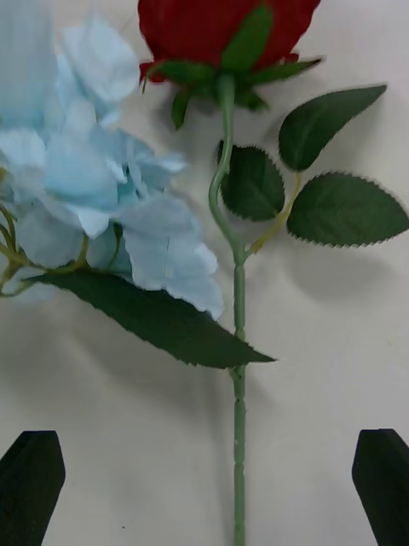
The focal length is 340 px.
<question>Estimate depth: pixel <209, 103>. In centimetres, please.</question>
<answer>I'd estimate 19.2 centimetres.</answer>
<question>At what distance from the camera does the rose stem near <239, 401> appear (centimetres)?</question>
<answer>Approximately 16.5 centimetres.</answer>
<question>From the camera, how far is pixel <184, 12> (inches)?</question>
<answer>Pixel <184, 12> sits about 5.3 inches away.</answer>
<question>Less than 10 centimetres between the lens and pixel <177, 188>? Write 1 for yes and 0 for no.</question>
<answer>0</answer>
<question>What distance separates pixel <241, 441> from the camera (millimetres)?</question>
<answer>Somewhere near 167 millimetres.</answer>
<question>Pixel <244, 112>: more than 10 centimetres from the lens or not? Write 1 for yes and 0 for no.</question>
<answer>1</answer>
